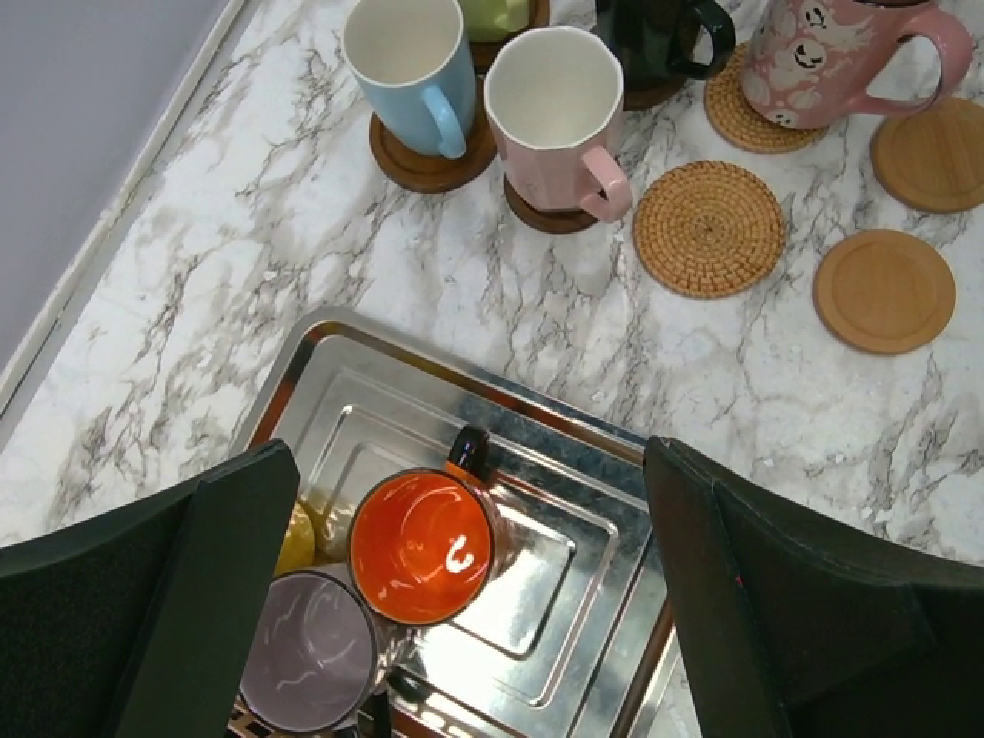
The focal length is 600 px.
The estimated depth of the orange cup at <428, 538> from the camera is 40 cm.
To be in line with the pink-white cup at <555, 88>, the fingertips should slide 5 cm right.
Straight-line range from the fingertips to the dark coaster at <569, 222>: 34 cm.
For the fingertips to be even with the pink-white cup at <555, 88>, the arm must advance 31 cm.
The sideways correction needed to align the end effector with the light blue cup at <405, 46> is 6 cm left.
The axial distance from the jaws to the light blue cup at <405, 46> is 38 cm.
